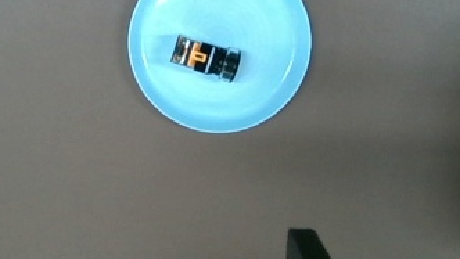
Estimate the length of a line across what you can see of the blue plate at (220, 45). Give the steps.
Real span ≈ 18.8 cm
Opposite edges: (128, 42), (312, 42)
Apparent span = 312 - 128 = 184 px
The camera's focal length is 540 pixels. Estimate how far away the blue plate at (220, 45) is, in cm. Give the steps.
Distance = focal length · real span / apparent span = 540 · 18.8 / 184 = 55.2 cm
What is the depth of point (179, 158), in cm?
57.8
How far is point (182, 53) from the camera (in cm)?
53.5
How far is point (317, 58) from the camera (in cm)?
56.2
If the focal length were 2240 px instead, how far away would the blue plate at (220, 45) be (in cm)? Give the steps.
Distance = focal length · real span / apparent span = 2240 · 18.8 / 184 = 228.9 cm
